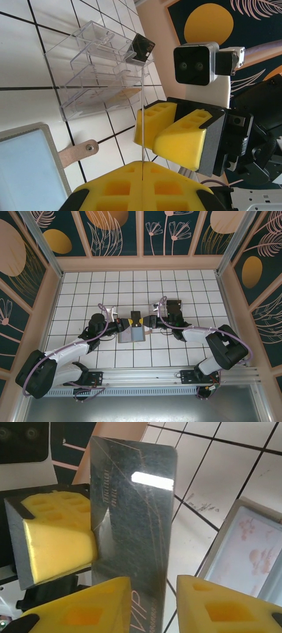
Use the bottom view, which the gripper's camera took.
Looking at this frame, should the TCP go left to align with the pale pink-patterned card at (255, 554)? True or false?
False
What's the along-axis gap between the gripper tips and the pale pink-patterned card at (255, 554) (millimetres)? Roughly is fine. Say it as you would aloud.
One hundred four millimetres
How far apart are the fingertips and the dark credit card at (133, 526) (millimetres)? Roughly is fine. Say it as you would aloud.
Twenty-five millimetres
